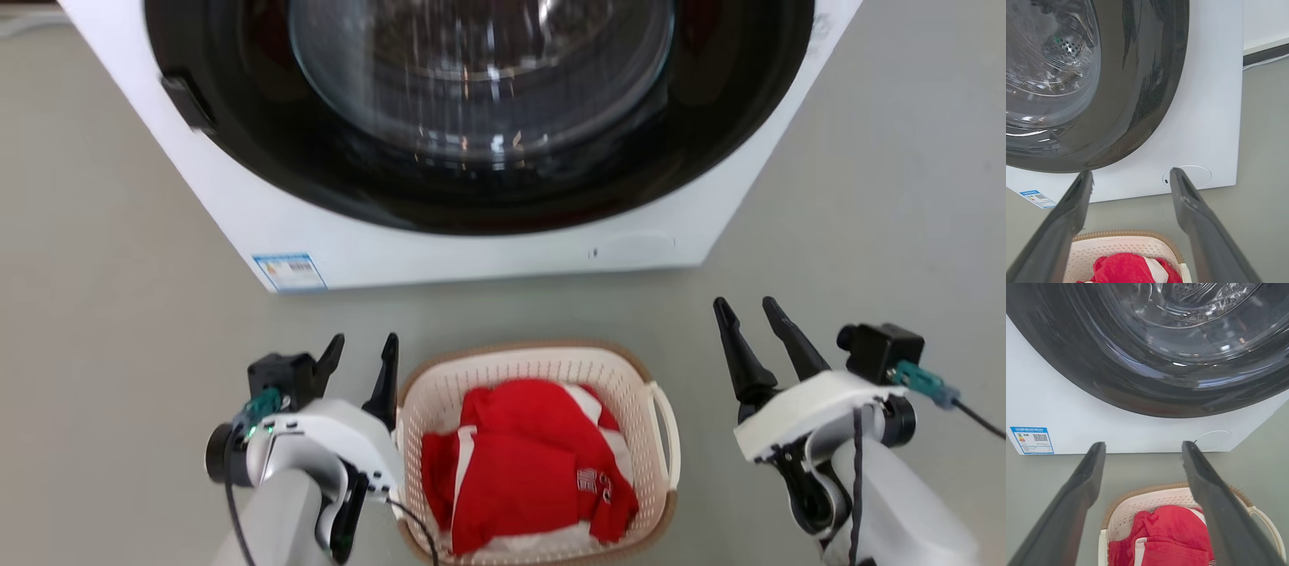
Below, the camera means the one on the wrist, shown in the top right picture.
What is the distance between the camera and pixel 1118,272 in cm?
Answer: ~34.6 cm
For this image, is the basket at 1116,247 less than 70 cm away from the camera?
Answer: Yep
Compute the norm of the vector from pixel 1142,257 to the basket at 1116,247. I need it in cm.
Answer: ~5.0 cm
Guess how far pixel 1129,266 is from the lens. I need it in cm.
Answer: ~34.6 cm
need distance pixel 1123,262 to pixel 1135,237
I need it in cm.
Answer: ~6.1 cm
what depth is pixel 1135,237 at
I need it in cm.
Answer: ~33.6 cm
